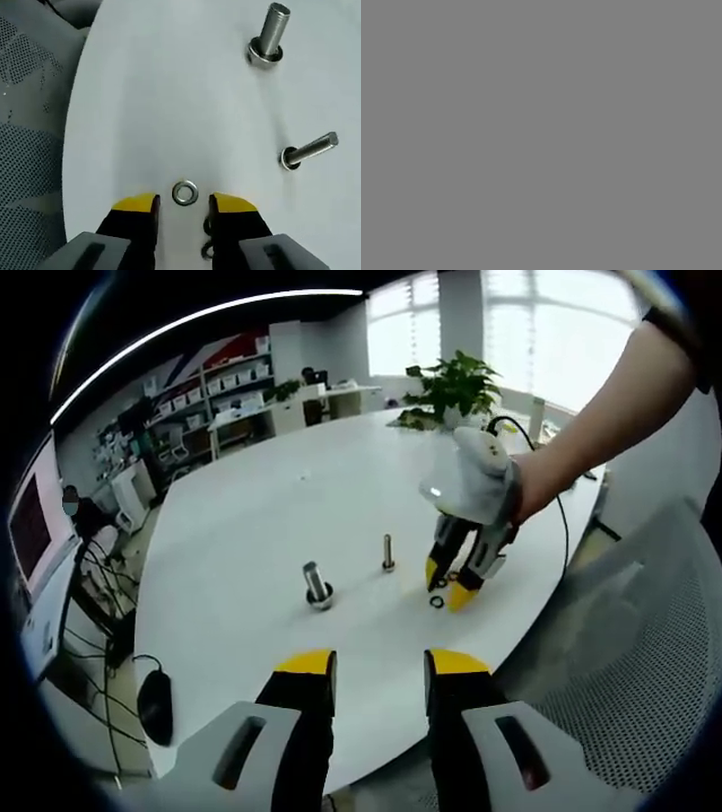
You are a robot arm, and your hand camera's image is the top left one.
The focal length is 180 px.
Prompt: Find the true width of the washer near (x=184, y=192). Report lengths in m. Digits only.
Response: 0.019

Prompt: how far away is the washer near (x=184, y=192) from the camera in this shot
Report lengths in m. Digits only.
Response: 0.124

